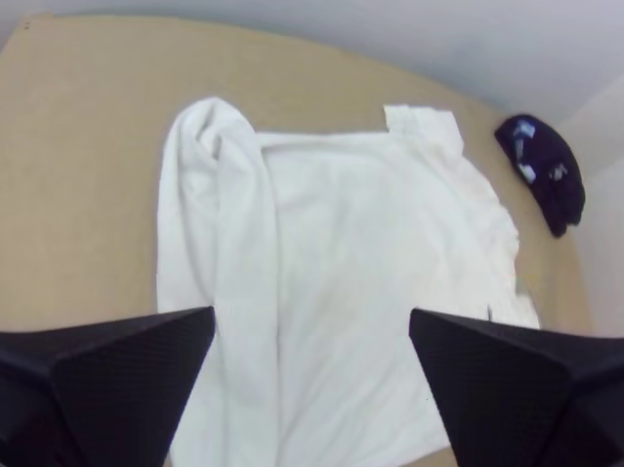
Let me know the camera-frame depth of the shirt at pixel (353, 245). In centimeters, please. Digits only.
37.9

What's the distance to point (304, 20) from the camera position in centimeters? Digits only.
50.7

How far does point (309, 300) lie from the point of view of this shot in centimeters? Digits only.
33.9

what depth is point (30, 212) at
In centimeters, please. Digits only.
25.4

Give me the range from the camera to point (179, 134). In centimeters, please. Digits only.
31.8

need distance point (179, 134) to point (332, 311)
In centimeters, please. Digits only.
24.4

